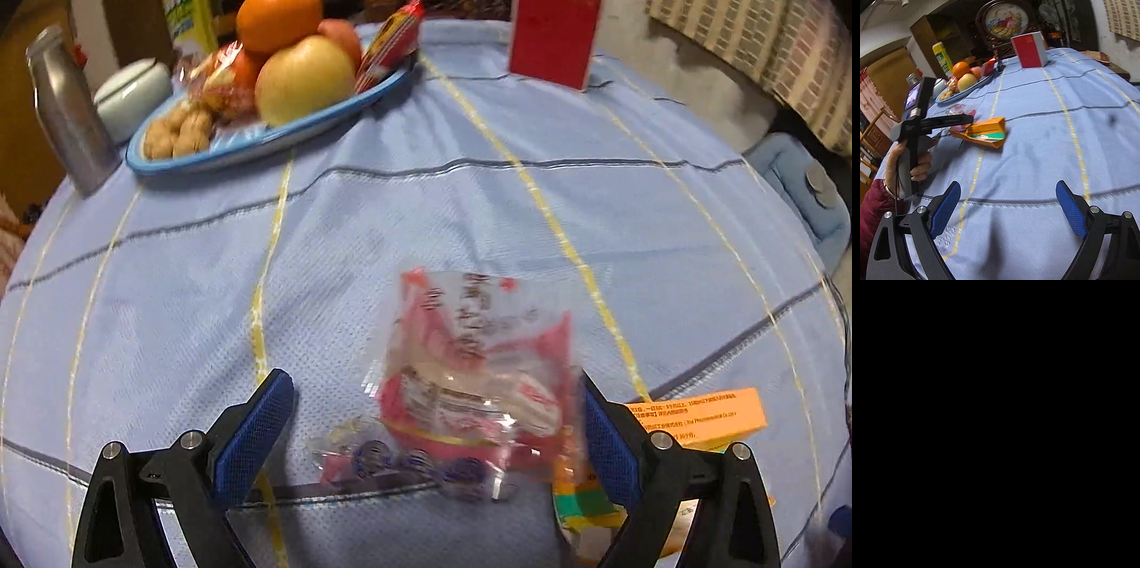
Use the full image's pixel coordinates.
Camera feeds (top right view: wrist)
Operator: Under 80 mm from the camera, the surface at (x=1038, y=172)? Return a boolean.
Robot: false
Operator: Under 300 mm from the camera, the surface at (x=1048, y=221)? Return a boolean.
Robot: true
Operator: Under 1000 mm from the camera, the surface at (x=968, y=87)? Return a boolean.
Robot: true
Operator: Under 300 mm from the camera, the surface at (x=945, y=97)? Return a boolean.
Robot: false
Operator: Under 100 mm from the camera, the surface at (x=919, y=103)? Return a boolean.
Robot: false
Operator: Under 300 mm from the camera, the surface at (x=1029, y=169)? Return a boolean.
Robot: true
